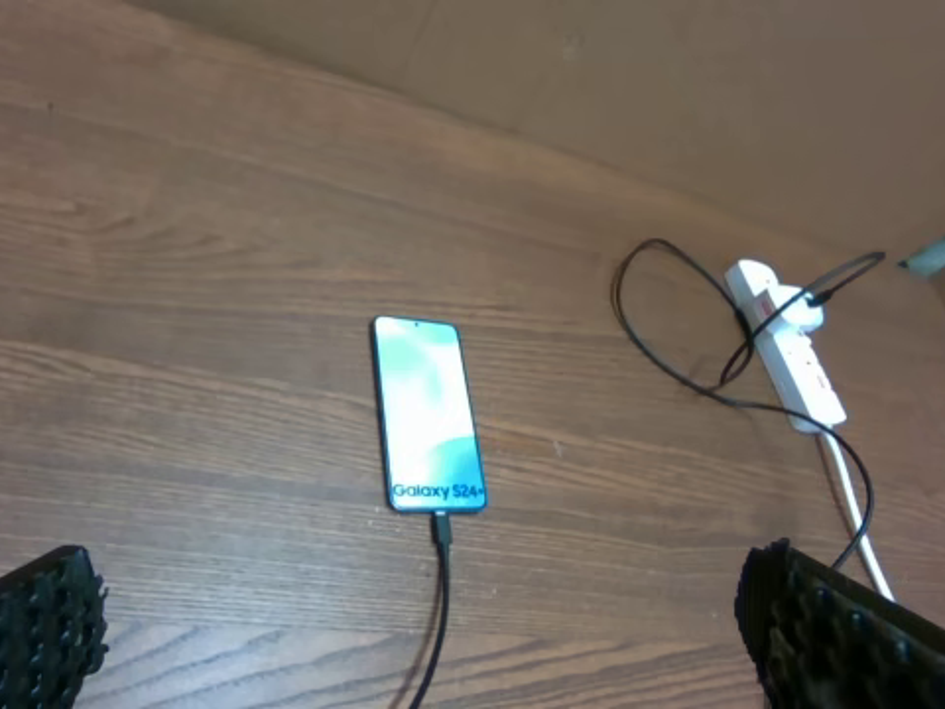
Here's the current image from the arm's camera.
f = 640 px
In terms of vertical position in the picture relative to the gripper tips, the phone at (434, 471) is further up.
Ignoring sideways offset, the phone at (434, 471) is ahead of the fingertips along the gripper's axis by 0.304 m.
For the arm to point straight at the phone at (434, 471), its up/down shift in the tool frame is 0.203 m down.
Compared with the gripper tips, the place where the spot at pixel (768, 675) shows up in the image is lower.
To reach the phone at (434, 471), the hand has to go right.
